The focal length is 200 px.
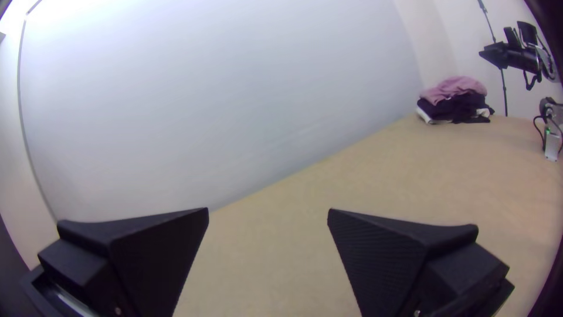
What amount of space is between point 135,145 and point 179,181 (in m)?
0.170

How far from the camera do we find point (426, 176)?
0.329m

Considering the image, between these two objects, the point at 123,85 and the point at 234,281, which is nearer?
the point at 234,281

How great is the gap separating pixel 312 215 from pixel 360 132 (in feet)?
1.643

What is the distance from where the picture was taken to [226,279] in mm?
291

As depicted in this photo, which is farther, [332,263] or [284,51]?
[284,51]

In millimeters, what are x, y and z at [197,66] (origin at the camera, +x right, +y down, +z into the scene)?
(-204, -281, 519)

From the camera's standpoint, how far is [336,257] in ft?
0.858

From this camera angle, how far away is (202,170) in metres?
0.570

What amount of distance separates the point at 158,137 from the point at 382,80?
905mm

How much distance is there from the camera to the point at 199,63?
51.9cm

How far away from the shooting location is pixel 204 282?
0.297m

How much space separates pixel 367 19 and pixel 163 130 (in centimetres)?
96.4

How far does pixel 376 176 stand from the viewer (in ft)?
1.381

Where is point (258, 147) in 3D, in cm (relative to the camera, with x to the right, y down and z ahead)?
(-2.6, -4.7, 61.6)

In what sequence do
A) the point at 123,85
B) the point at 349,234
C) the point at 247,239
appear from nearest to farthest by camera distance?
the point at 349,234, the point at 247,239, the point at 123,85

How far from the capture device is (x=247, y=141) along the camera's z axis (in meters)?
0.603

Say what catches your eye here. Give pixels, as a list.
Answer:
- pink cloth [454,87]
